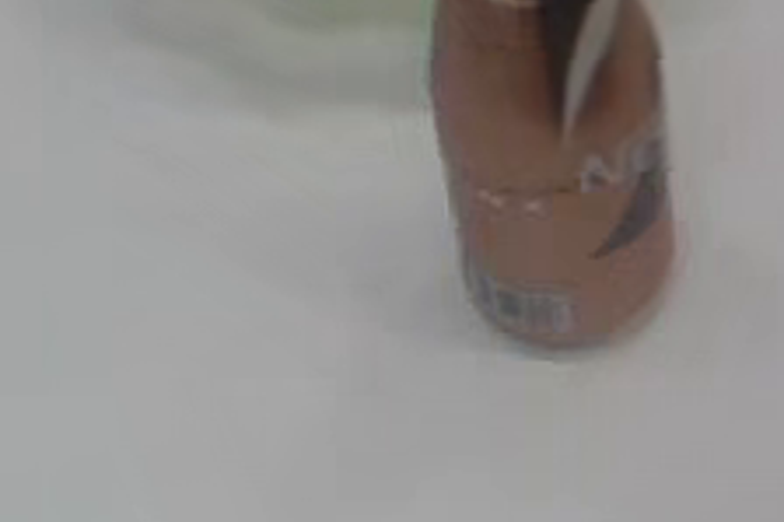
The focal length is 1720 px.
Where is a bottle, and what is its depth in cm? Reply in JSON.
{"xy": [547, 47], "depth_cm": 39.1}
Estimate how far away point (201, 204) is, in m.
0.522
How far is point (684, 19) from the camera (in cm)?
55.5
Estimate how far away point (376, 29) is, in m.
0.562
